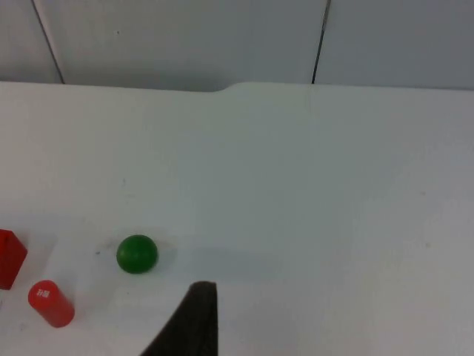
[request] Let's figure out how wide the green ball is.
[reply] ~44 millimetres
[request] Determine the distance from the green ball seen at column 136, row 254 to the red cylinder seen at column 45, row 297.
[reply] ~97 millimetres
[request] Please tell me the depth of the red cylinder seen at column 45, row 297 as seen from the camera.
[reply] ~433 millimetres
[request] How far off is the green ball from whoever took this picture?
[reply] ~487 millimetres
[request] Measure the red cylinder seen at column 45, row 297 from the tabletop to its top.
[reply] ~60 millimetres
